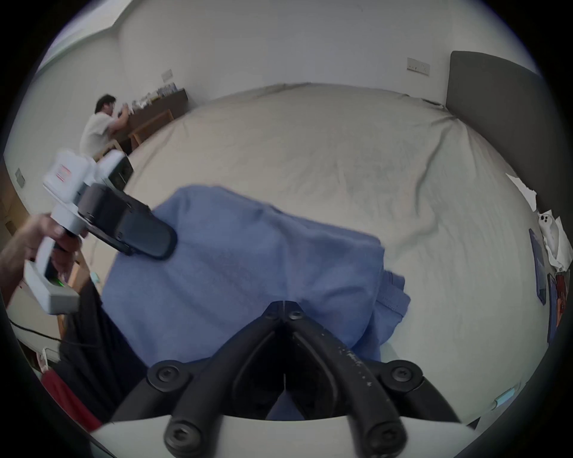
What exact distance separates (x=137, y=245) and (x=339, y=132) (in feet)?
1.30

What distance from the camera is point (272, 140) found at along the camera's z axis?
12.50 inches

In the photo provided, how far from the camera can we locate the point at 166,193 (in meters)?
0.27

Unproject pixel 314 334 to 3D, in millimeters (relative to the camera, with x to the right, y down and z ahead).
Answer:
(13, 49, 69)

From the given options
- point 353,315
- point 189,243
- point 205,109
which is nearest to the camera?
point 353,315

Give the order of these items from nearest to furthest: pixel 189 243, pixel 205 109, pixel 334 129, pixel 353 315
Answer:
pixel 353 315
pixel 189 243
pixel 334 129
pixel 205 109

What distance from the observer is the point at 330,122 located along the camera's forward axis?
354 millimetres

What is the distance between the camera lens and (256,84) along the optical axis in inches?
40.01

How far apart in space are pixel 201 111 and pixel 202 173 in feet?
3.11

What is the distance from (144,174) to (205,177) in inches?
11.69

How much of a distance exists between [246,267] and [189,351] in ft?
0.31

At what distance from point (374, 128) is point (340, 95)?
1.443 ft

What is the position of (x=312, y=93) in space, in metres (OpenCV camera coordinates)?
(0.124, -0.649, 0.634)

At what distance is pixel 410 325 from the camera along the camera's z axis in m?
0.11

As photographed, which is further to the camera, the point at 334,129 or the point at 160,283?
the point at 334,129

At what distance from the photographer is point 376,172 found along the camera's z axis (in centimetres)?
21.9

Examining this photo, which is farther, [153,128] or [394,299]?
[153,128]

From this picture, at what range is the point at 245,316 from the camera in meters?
0.12

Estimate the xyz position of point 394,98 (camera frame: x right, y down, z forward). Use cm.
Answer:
(56.8, -69.3, 59.2)

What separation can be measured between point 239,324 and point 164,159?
513 mm

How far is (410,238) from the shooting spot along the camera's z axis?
15.1cm

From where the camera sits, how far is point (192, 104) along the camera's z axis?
4.073 ft

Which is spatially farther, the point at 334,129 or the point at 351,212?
the point at 334,129
